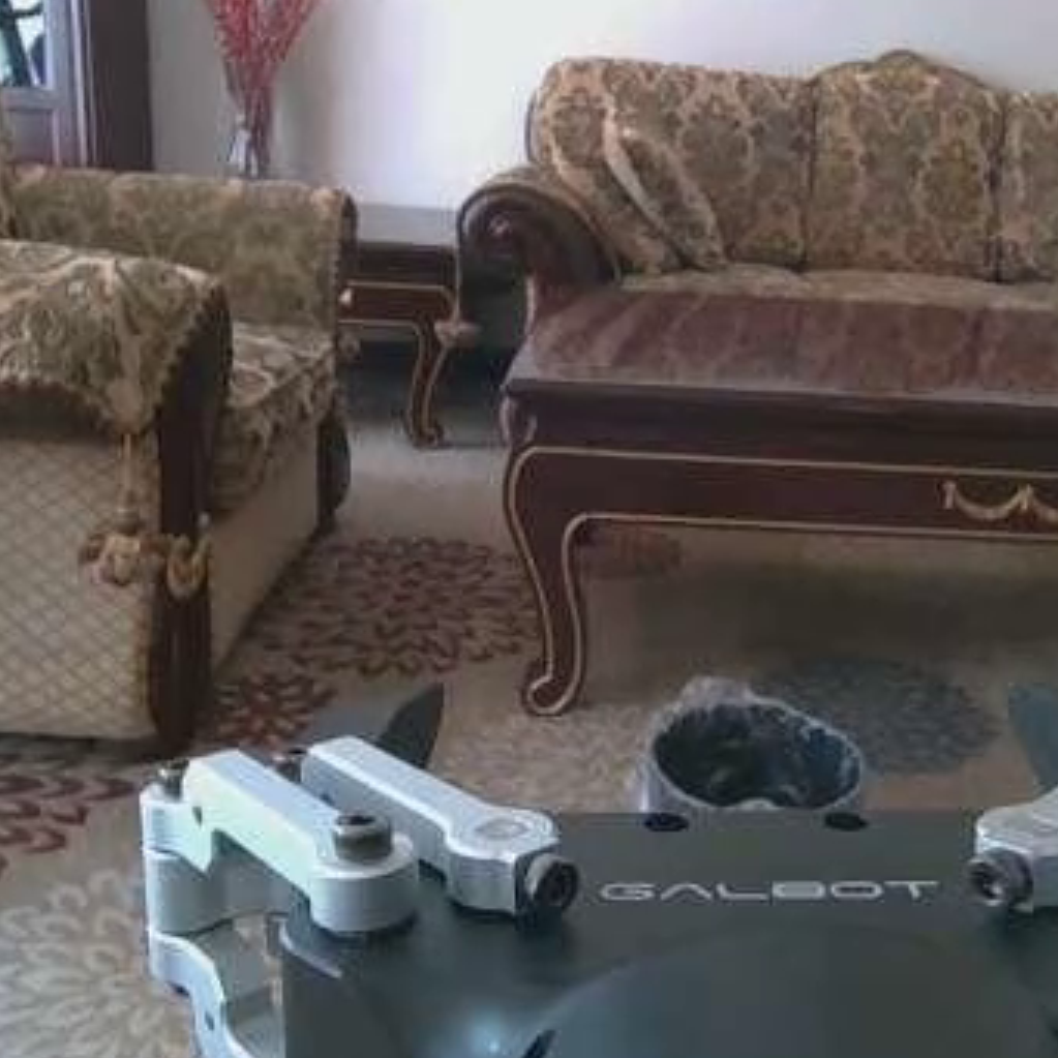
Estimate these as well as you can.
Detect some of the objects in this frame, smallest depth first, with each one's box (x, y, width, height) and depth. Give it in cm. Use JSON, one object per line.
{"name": "trash bin", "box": [636, 679, 230, 134], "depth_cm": 131.7}
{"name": "floral cushion", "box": [211, 323, 124, 192], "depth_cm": 183.6}
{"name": "floral cushion", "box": [12, 168, 342, 164], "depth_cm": 219.7}
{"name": "floral cushion", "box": [602, 112, 127, 158], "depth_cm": 284.8}
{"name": "wooden side table", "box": [344, 202, 134, 248], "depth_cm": 287.1}
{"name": "floral cushion", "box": [527, 59, 286, 211], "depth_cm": 329.5}
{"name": "floral cushion", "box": [807, 53, 195, 223], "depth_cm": 333.4}

